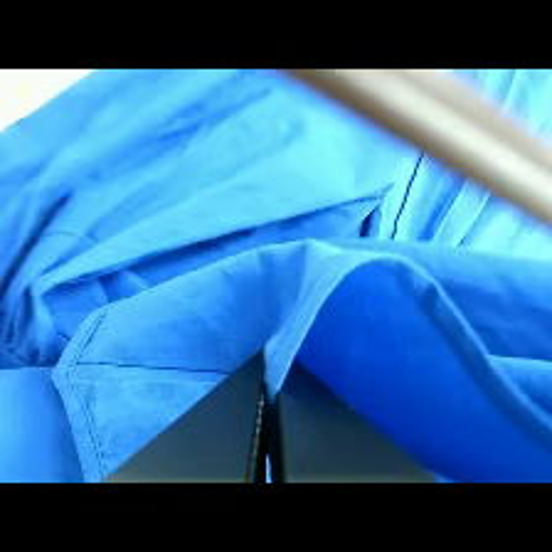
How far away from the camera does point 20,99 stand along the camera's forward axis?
0.24 m
